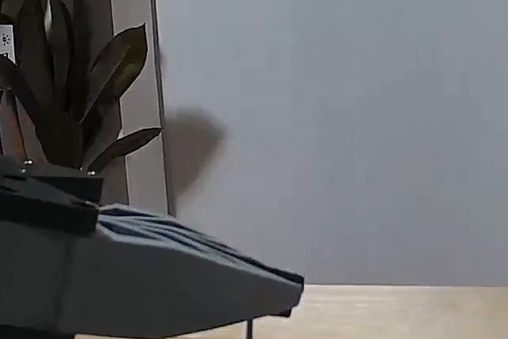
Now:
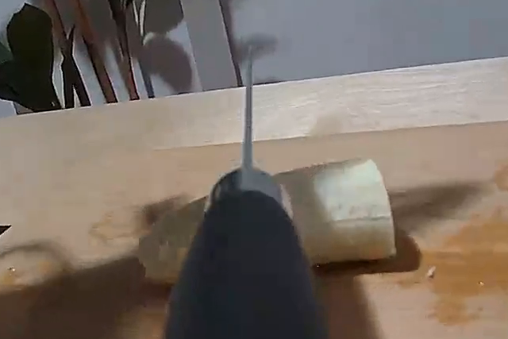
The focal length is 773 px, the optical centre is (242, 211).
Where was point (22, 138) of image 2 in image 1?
out of view
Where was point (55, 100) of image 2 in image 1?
out of view
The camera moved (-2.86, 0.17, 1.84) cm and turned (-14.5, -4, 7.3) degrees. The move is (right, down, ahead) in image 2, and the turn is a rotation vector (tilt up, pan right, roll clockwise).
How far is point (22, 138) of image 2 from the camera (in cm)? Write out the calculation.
Same point in image 1: out of view, so can't triangulate
Estimated depth ≈ 56.4 cm
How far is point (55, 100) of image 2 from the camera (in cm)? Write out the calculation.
Same point in image 1: out of view, so can't triangulate
Estimated depth ≈ 152.4 cm
